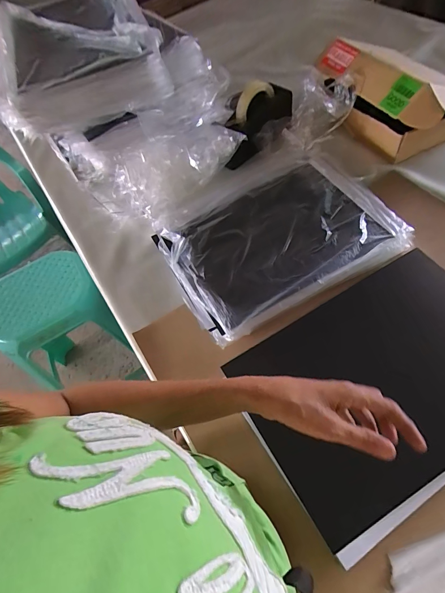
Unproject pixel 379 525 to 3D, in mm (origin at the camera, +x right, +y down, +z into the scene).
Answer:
(174, 254, 368)

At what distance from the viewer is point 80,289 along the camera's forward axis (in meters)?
1.036

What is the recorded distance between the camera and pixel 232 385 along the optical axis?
1.029ft

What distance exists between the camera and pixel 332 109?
69.3cm

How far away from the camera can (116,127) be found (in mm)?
710

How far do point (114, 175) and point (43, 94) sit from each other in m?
0.191

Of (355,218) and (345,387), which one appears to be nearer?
(345,387)

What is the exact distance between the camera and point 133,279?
65.2cm

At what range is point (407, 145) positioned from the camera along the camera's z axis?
68.9 centimetres

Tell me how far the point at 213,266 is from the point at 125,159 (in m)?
0.292

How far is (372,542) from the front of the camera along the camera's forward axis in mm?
361

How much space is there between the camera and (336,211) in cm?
61.6

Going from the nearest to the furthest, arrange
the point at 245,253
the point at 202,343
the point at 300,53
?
1. the point at 202,343
2. the point at 245,253
3. the point at 300,53

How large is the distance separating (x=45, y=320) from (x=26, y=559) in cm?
98.2

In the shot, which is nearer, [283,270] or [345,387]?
[345,387]

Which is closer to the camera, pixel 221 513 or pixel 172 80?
pixel 221 513

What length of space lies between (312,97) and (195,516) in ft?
2.613

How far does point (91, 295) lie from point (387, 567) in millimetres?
928

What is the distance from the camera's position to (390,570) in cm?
37.5

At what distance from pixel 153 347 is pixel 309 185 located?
43.2 centimetres

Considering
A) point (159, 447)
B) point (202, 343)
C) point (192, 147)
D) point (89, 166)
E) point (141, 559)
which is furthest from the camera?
point (89, 166)

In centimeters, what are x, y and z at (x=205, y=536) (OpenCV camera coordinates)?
(-1.1, 15.5, 21.5)

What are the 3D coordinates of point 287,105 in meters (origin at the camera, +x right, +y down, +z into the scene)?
(0.149, -0.438, 0.763)
